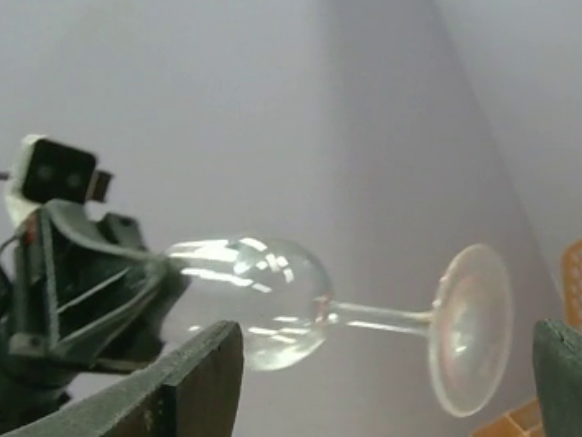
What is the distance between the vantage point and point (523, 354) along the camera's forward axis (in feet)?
3.38

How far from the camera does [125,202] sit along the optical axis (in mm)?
910

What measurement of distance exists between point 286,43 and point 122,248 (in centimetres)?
68.1

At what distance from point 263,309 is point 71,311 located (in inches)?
4.59

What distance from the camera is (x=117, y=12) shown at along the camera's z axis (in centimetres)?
93.2

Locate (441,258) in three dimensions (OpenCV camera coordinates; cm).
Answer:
(23.9, 6.4, 100.8)

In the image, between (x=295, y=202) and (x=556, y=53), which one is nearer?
(x=556, y=53)

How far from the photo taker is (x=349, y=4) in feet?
3.31

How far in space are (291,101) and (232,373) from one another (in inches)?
33.91

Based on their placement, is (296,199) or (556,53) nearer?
(556,53)

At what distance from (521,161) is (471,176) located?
8.5 cm

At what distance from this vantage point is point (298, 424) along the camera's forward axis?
905mm

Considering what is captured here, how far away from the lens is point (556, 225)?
1.00 m

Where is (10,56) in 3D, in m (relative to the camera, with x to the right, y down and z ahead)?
(-0.352, -0.204, 0.897)

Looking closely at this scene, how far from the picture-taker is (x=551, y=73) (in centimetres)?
87.5

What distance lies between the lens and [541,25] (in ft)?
2.81

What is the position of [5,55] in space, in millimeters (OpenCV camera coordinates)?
(-357, -206, 895)

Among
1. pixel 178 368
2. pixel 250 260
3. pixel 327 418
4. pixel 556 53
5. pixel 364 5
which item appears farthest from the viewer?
pixel 364 5

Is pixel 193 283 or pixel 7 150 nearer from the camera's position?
pixel 193 283

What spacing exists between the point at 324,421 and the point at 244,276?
25.94 inches

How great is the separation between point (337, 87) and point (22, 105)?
1.401ft

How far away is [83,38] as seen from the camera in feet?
3.02

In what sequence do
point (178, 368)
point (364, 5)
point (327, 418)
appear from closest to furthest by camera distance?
point (178, 368) → point (327, 418) → point (364, 5)
